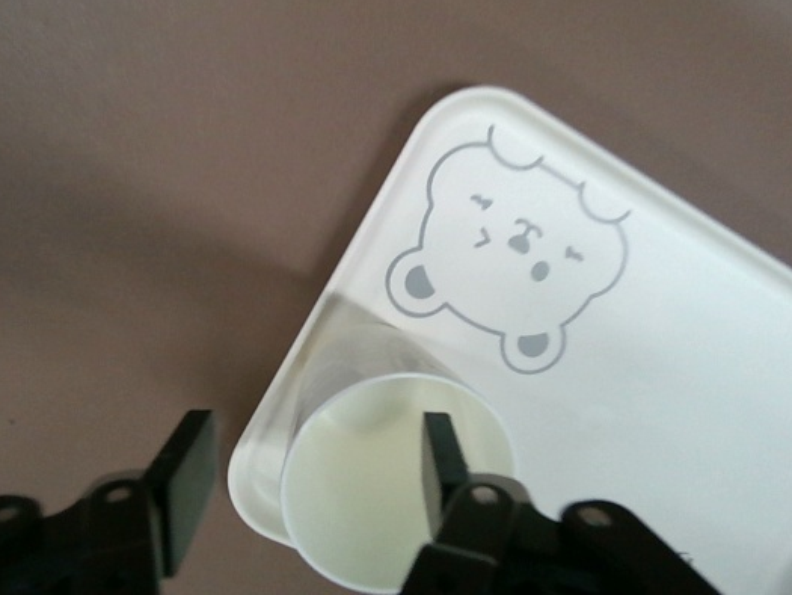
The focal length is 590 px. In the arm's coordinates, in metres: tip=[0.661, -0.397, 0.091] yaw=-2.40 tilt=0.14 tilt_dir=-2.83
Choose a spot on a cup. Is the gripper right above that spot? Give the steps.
Cup: at (353, 505)
Spot straight below the gripper: (308, 401)
Offset right in the image ≈ 0.015 m
Offset up in the image ≈ -0.043 m
Image right, in the arm's axes = (cos(yaw), sin(yaw)) = (cos(-2.40), sin(-2.40)) = (-0.737, -0.675)
Image up, in the arm's axes = (-sin(yaw), cos(yaw)) = (0.675, -0.737)
Move = offset right · image right + offset up · image up = 0.015 · (-0.737, -0.675) + (-0.043) · (0.675, -0.737) = (-0.040, 0.022) m
Target = tip + move = (0.661, -0.397) + (-0.040, 0.022) = (0.621, -0.375) m
Distance to move = √((-0.040)² + 0.022²) = 0.046 m
Lined up (within 0.02 m)? 0.046 ≥ 0.02, so no
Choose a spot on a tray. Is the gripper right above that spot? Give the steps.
Tray: at (647, 354)
Spot straight below the gripper: (308, 401)
Offset right in the image ≈ 0.162 m
Offset up in the image ≈ -0.011 m, ignoring height (the point only appears above the landing spot because of the viewpoint)
Image right, in the arm's axes = (cos(yaw), sin(yaw)) = (cos(-2.40), sin(-2.40)) = (-0.737, -0.675)
Image up, in the arm's axes = (-sin(yaw), cos(yaw)) = (0.675, -0.737)
Move = offset right · image right + offset up · image up = 0.162 · (-0.737, -0.675) + (-0.011) · (0.675, -0.737) = (-0.127, -0.101) m
Target = tip + move = (0.661, -0.397) + (-0.127, -0.101) = (0.534, -0.498) m
Distance to move = √((-0.127)² + (-0.101)²) = 0.162 m
Lined up (within 0.02 m)? 0.162 ≥ 0.02, so no
